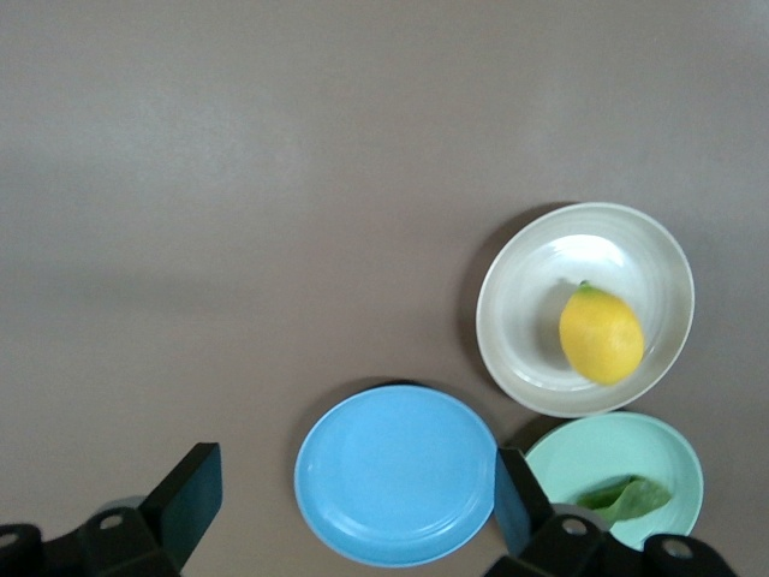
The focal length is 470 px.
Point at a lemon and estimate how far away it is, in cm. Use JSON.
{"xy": [600, 335], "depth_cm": 38.1}
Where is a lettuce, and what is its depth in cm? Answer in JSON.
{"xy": [623, 495], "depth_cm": 46.3}
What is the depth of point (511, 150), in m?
0.404
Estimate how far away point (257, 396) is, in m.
0.449
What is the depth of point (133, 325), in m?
0.430
